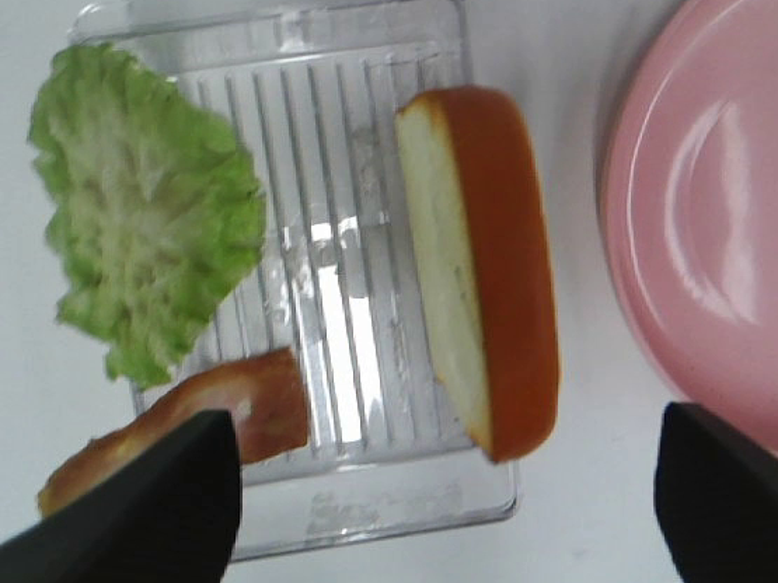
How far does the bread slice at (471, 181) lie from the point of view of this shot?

Along the camera's viewing axis, the bread slice at (471, 181) is 15.6 centimetres out.

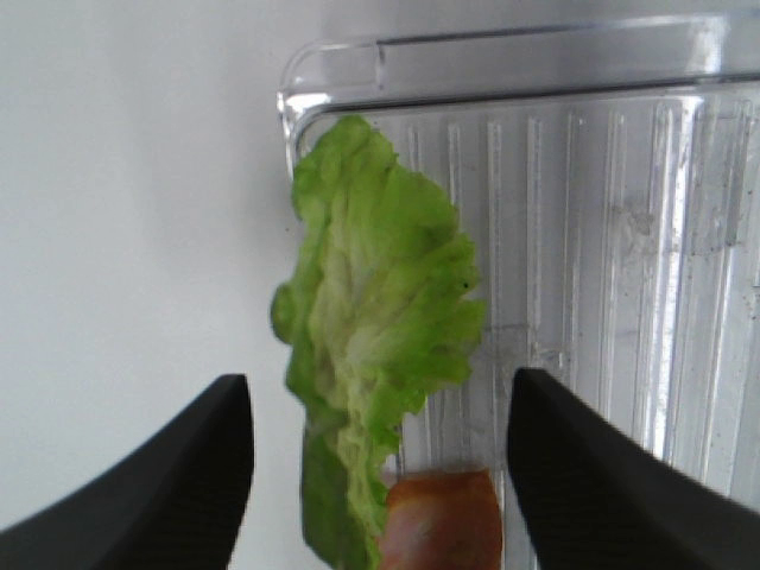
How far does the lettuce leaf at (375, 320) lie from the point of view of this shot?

Along the camera's viewing axis, the lettuce leaf at (375, 320) is 15.6 centimetres out.

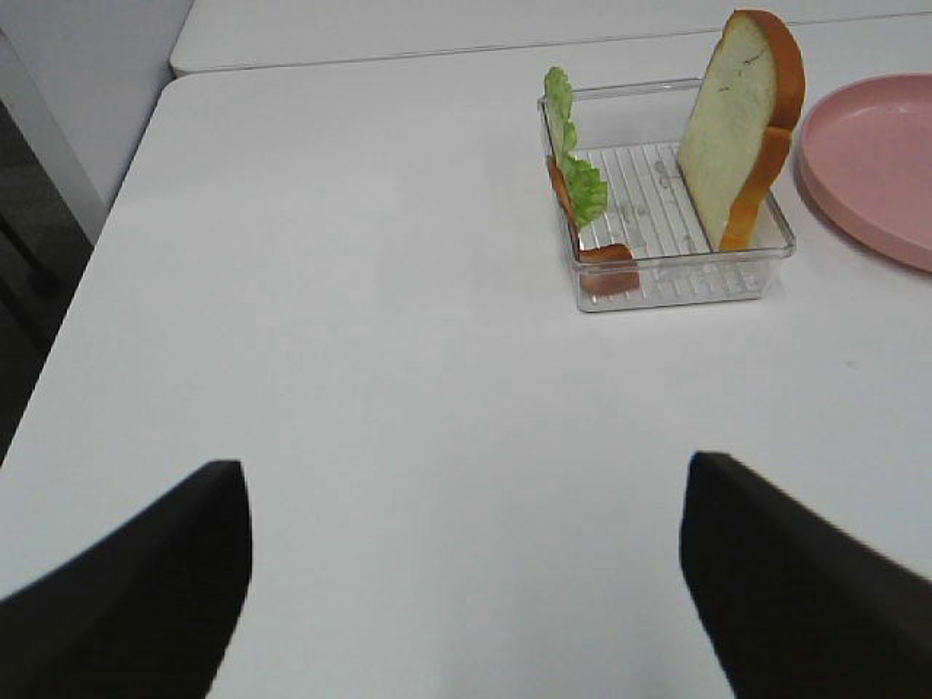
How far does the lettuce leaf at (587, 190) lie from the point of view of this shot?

Along the camera's viewing axis, the lettuce leaf at (587, 190) is 46.9 centimetres out.

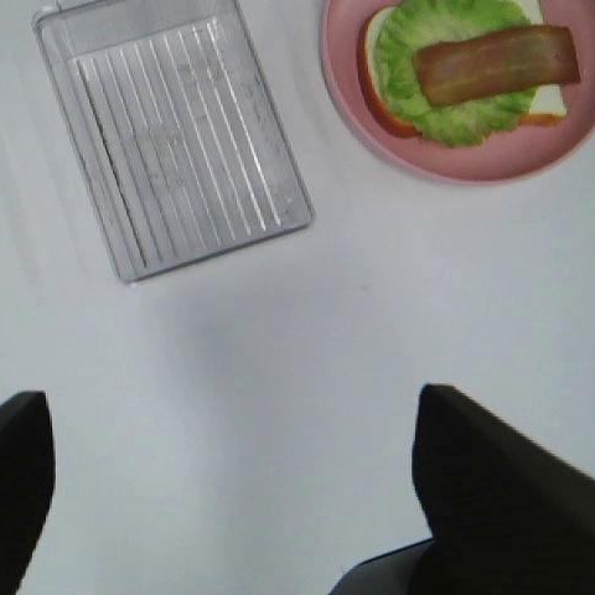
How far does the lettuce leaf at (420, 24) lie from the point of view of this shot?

Along the camera's viewing axis, the lettuce leaf at (420, 24) is 42.8 centimetres out.

